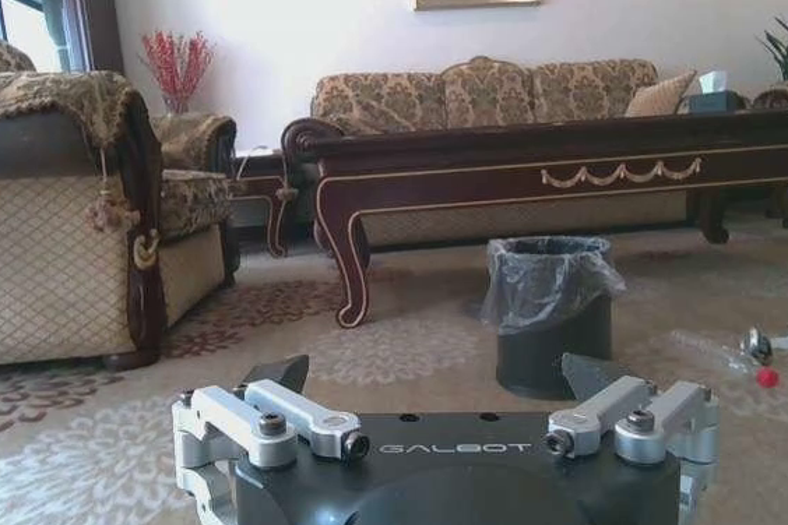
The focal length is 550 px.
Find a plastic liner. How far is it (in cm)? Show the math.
Location: (544, 277)
Edge pixels: (490, 288), (620, 276)
Span in the image = √((620 - 490)² + (288 - 276)²) = 131 px
Real span ≈ 22.0 cm
Distance = focal length · real span / span in the image = 550 · 22.0 / 131 = 92.4 cm
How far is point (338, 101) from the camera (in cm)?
308.9
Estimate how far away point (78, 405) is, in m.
1.074
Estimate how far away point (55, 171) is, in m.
1.104
